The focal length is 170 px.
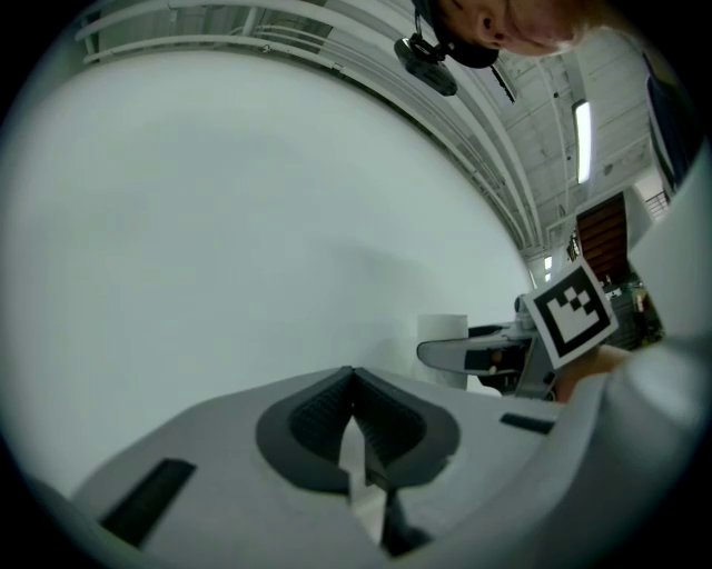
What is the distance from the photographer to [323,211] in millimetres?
232

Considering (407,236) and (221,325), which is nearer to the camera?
(221,325)

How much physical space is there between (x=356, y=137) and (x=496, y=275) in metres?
0.84

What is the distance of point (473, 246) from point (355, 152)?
21.79 inches

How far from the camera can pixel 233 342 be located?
0.441ft

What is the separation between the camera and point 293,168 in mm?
226

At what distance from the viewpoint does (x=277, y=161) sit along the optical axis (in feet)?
0.70

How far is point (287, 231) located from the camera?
19.5 cm

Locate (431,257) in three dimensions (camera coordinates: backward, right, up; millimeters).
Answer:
(-360, 169, 62)

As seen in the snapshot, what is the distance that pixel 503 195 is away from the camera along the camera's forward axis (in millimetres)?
1465

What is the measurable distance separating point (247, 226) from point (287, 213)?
2.13 inches

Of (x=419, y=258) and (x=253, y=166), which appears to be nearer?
(x=253, y=166)

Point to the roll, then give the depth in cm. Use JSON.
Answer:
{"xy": [445, 332], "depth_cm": 18.2}

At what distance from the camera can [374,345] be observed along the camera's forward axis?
217mm

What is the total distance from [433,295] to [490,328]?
0.467 ft

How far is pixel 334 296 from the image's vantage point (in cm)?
20.5

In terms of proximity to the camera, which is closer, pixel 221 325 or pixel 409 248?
pixel 221 325

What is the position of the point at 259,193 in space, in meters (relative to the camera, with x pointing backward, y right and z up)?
(-0.187, -0.127, 0.120)
